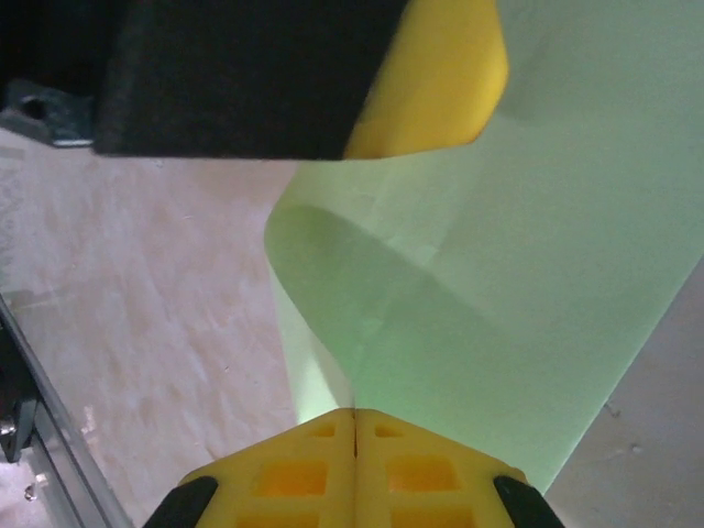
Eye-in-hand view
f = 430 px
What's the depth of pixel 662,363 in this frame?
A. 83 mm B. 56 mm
A
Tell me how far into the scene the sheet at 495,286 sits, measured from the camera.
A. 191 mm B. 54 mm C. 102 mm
C
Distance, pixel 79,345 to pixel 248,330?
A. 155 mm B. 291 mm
A
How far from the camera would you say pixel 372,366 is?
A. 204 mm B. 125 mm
B
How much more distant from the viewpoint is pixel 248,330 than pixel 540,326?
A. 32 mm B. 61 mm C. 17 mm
B
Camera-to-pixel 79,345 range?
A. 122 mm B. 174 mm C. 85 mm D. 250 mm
D
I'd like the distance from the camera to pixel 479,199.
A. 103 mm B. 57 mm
A
